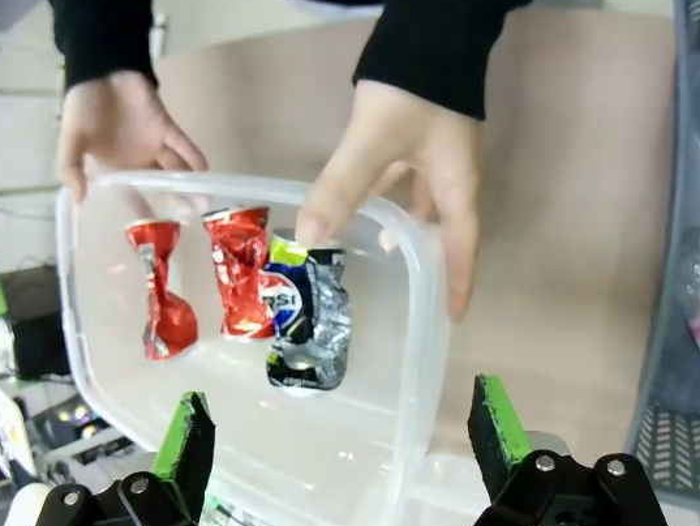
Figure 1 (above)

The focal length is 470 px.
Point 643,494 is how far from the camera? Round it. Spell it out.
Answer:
Eight centimetres.
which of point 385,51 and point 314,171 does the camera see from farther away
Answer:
Point 314,171.
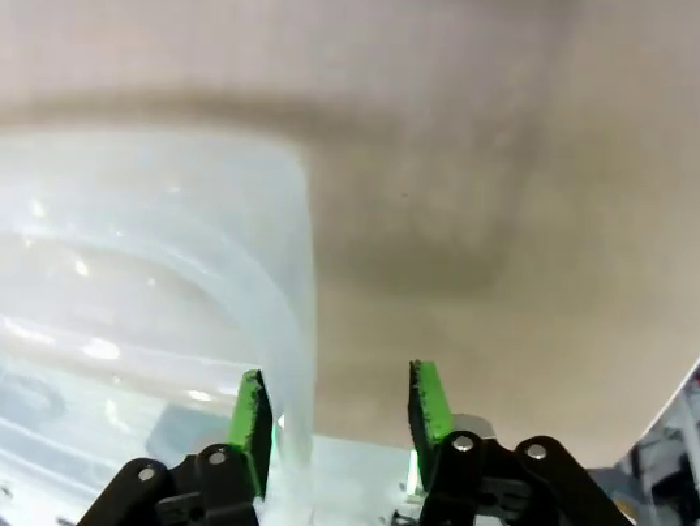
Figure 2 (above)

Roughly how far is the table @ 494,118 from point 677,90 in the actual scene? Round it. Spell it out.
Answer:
Eight centimetres.
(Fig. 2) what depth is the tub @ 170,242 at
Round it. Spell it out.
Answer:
Twenty-one centimetres.
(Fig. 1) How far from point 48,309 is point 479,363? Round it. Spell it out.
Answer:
One hundred sixty-five centimetres.
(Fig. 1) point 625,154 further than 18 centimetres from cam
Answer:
Yes.
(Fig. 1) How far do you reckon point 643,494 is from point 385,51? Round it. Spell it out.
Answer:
Twenty-one centimetres.
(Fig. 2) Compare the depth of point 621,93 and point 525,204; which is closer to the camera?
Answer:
Point 621,93.
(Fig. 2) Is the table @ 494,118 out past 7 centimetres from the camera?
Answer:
Yes.
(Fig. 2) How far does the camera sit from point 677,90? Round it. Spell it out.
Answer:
Fourteen centimetres.
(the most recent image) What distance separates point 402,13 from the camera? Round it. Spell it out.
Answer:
Fifteen centimetres.
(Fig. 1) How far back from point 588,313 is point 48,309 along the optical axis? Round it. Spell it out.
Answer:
One hundred fifteen centimetres.
